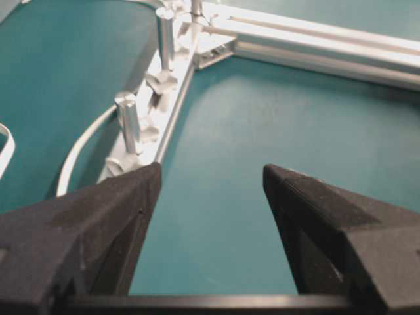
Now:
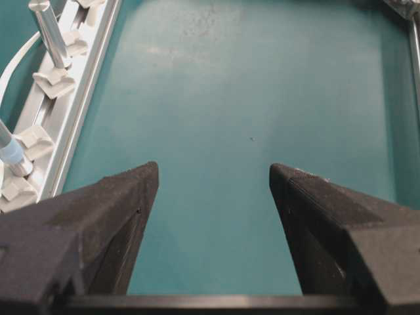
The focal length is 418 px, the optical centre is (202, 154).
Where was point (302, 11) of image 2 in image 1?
[364, 106]
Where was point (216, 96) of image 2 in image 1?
hidden
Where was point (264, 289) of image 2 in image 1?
out of view
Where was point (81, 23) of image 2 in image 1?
[152, 107]
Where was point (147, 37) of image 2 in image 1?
[212, 122]
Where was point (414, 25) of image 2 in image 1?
out of view
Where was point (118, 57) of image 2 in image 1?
[183, 140]
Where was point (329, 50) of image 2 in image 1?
[392, 148]
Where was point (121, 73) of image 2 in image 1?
[186, 157]
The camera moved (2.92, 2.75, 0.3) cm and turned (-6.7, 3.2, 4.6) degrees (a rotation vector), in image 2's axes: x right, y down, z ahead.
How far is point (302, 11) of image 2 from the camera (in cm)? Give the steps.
Match in image 1: (364, 106)
Lens distortion: small
Without the rotation = (364, 106) rotated by (6.7, -3.2, -4.6) degrees = (335, 45)
Shift in y = 45 - 11 = 34 px
Pixels from centre = 45 - 154 = -109 px
Depth = (focal length · move down - pixels from centre · move ahead) / shift = (418 · 2.75 - (-109) · 0.3) / 34 = (1149.5 - (-32.7)) / 34 = 1182.2 / 34 = 34.8 cm
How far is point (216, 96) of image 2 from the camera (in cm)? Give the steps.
Match in image 1: hidden, so can't triangulate
Estimated depth ≈ 30.6 cm
